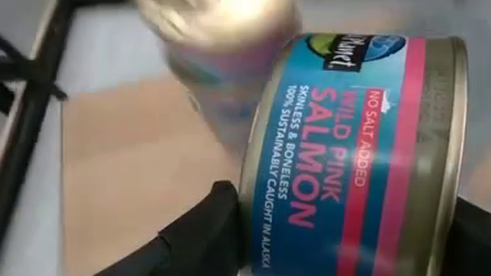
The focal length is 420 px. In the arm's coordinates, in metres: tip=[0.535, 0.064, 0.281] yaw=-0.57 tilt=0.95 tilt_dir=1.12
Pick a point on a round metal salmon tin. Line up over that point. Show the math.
Round metal salmon tin: pixel (349, 184)
Spot straight below the gripper: (324, 203)
Gap right in the image ≈ 0.008 m
Gap up in the image ≈ -0.008 m (measured in the arm's xy plane; from this camera angle, the point appears above the landing spot)
Image right, in the arm's axes = (cos(yaw), sin(yaw)) = (cos(-0.57), sin(-0.57)) = (0.842, -0.540)
Image up, in the arm's axes = (-sin(yaw), cos(yaw)) = (0.540, 0.842)
Move = gap right × image right + gap up × image up = 0.008 × (0.842, -0.540) + (-0.008) × (0.540, 0.842) = (0.002, -0.011) m
Target = tip + move = (0.535, 0.064) + (0.002, -0.011) = (0.537, 0.053) m
Distance to move = √(0.002² + (-0.011)²) = 0.011 m
Lined up before the move (within 0.02 m)? 0.011 < 0.02, so yes
